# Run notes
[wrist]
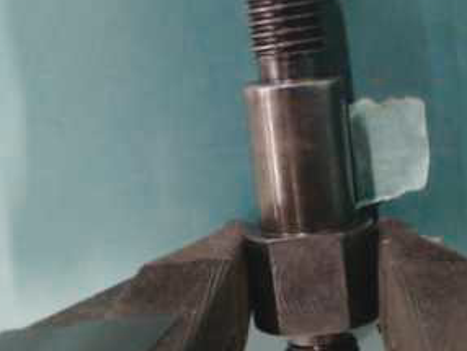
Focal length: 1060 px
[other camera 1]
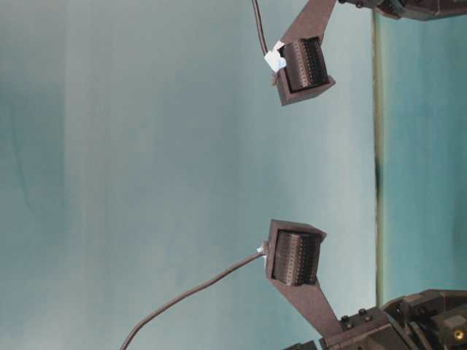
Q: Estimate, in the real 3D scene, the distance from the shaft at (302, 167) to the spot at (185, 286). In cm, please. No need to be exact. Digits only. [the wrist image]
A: 4
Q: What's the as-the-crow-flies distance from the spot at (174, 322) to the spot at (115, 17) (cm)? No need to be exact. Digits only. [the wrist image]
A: 7
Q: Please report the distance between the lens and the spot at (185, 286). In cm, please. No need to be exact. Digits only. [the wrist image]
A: 12
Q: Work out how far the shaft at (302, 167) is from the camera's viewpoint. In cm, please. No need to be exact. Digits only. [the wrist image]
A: 15
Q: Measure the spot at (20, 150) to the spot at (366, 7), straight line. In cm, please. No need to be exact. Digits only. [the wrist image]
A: 6
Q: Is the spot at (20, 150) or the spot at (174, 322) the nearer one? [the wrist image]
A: spot at (174, 322)
